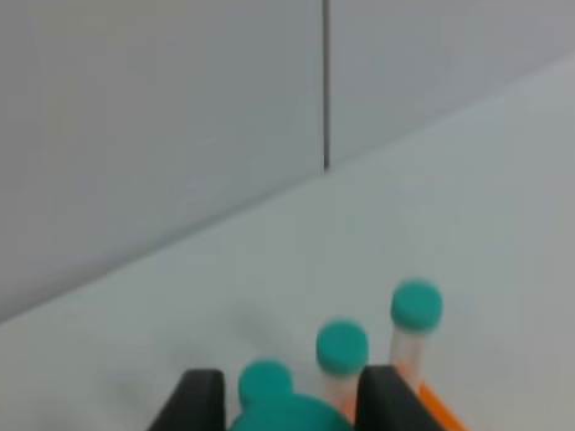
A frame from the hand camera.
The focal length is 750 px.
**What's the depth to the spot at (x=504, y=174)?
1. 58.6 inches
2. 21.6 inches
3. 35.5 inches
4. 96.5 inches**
2.

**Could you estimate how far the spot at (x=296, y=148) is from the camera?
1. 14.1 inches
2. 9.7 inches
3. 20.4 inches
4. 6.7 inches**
3.

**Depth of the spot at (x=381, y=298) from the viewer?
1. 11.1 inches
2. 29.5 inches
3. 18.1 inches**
3.

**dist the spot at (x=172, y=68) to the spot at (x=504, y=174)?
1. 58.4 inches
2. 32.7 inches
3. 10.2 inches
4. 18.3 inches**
3.

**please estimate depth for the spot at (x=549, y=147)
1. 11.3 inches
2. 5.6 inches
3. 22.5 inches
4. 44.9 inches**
3.

